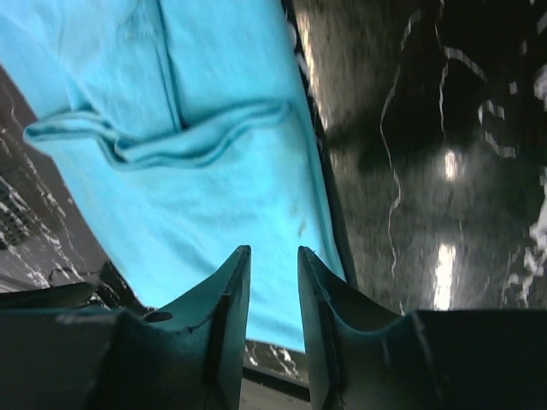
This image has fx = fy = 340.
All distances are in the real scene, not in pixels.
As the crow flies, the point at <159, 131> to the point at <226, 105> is 0.038 m.
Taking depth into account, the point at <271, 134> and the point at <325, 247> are 0.072 m apart.
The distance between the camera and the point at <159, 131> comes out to 0.166 m.
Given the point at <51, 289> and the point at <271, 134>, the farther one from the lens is the point at <51, 289>.
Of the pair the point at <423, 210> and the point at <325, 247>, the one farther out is the point at <325, 247>.
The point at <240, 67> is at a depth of 0.142 m.
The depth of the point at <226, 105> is 0.154 m.
